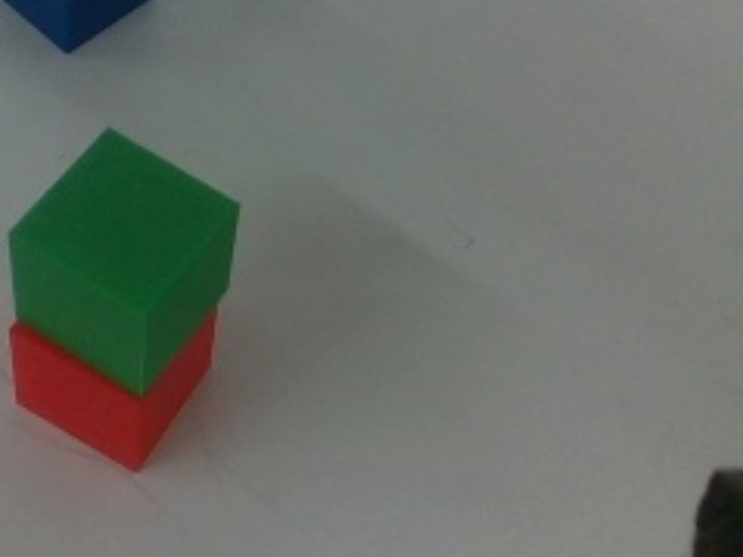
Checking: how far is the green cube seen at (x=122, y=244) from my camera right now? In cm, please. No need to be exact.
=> 41 centimeters
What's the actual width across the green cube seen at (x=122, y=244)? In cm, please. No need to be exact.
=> 6 centimeters
